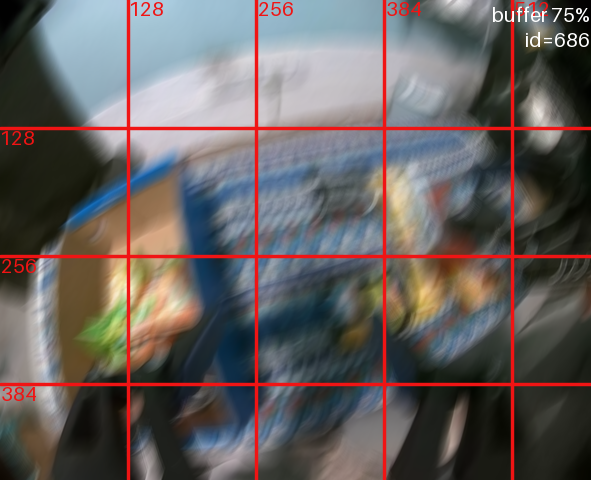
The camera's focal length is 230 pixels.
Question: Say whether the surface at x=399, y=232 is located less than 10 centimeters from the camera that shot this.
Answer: No.

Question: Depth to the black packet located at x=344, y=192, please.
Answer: Around 32.3 centimeters.

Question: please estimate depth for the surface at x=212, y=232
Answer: Around 32.3 centimeters.

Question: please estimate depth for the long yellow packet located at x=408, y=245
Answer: Around 28.6 centimeters.

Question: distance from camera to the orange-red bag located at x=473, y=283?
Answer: Around 23.3 centimeters.

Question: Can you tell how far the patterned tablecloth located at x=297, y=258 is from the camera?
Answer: Around 30.1 centimeters.

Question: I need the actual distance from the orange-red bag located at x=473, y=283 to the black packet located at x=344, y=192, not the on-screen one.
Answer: Around 22.1 centimeters.

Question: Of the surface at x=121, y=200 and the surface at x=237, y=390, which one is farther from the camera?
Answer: The surface at x=121, y=200.

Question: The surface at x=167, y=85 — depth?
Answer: Around 57.7 centimeters.

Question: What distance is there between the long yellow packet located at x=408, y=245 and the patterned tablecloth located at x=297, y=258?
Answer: Around 15.1 centimeters.

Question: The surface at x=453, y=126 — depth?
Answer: Around 42.5 centimeters.

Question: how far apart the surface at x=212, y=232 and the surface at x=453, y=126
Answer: Around 58.4 centimeters.

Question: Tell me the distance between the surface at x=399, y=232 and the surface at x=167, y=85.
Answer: Around 82.8 centimeters.

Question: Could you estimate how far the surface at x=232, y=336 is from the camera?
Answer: Around 24.1 centimeters.

